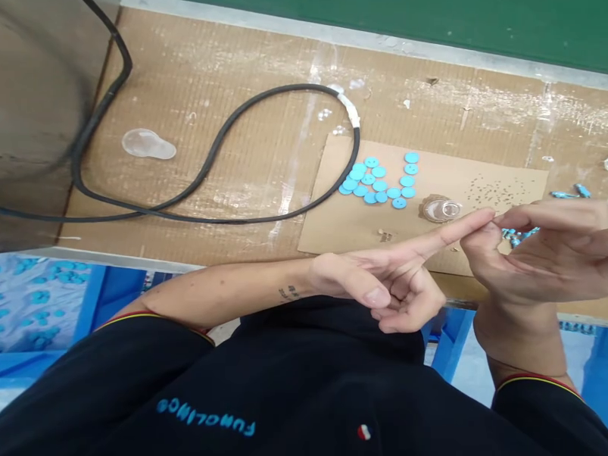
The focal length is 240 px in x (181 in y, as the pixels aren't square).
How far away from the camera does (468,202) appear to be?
26.3cm

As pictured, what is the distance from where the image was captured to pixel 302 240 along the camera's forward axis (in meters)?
0.301

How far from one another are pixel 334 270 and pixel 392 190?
0.177 meters

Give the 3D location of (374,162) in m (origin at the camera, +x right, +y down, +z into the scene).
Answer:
(0.085, -0.105, 0.271)

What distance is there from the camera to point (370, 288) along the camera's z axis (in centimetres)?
13.6

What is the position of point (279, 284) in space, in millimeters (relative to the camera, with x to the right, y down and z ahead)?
(-21, 69, 233)

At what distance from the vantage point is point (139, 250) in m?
0.336

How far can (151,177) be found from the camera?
320 mm

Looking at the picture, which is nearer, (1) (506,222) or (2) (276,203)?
(1) (506,222)

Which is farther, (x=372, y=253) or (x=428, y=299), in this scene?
(x=372, y=253)

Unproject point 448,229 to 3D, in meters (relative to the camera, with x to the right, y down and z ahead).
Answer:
(0.096, 0.002, 0.143)

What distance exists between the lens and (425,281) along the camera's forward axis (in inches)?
5.97

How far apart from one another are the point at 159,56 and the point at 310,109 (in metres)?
0.192

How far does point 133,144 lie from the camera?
11.30 inches

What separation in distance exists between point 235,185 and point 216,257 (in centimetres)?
12.1

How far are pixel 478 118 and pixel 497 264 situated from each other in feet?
0.847

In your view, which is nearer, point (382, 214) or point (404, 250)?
point (404, 250)

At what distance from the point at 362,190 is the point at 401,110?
14.1 centimetres

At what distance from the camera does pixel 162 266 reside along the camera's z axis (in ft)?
1.109

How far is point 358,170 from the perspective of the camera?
0.274m

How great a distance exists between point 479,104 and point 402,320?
13.32 inches
